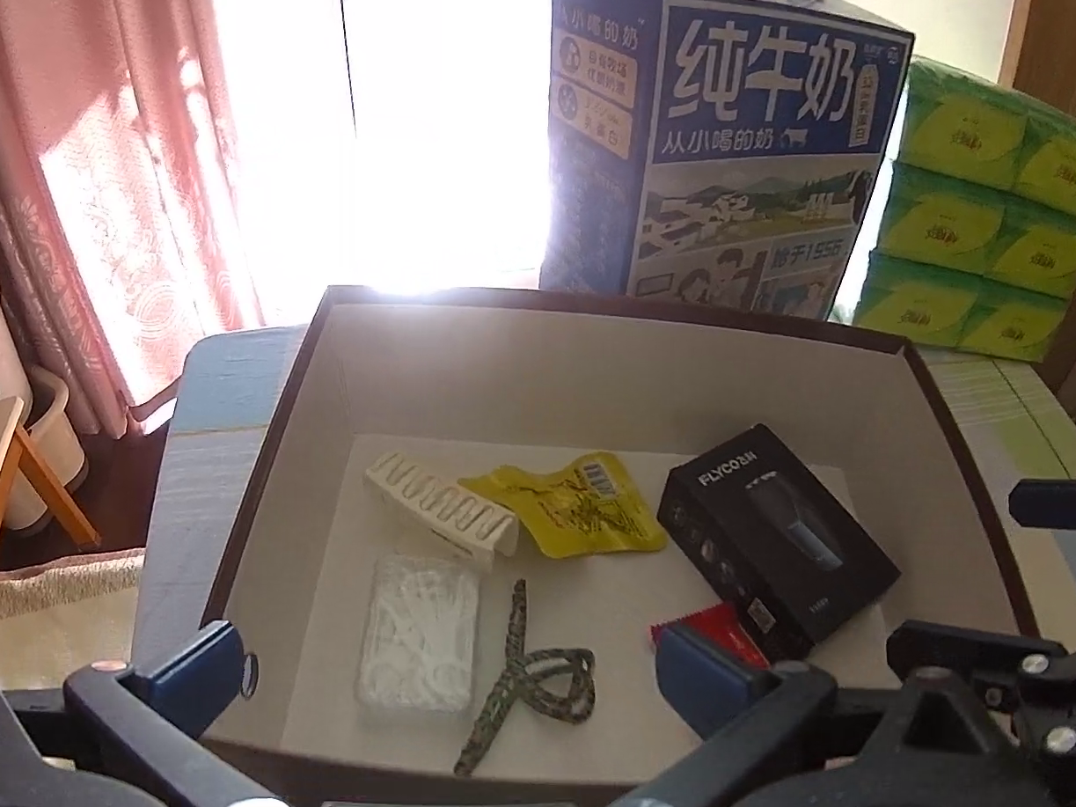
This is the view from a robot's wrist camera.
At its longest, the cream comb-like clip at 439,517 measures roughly 8.8 centimeters.
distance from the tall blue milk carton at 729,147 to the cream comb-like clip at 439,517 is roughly 24.9 centimeters
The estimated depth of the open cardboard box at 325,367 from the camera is 34.2 centimeters.
